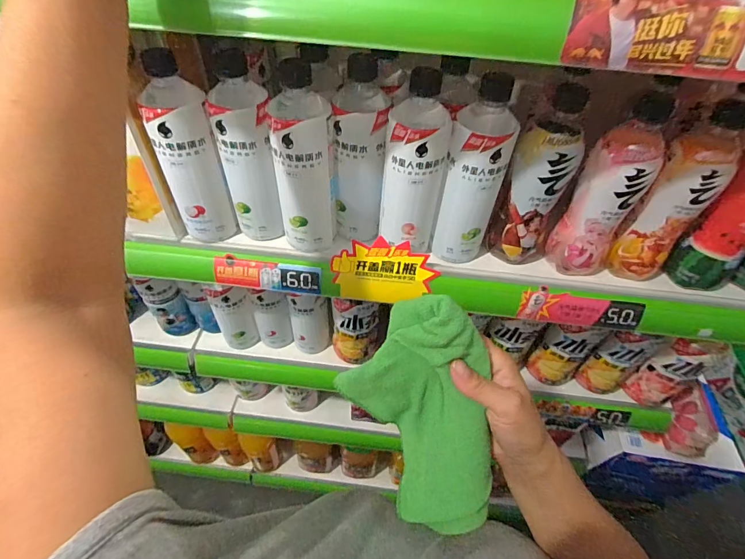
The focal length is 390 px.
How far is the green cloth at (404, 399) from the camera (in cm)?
30.0
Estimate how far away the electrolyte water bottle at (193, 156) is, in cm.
44.2
